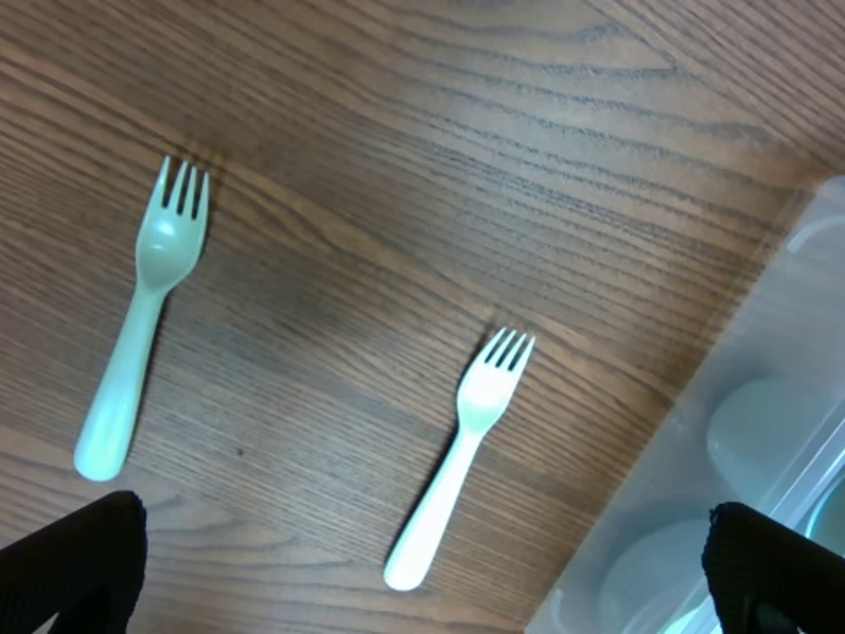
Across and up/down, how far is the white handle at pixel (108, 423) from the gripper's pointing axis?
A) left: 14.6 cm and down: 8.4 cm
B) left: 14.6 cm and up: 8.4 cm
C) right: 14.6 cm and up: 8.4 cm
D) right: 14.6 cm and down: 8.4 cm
A
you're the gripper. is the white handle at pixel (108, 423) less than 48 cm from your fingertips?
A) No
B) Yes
B
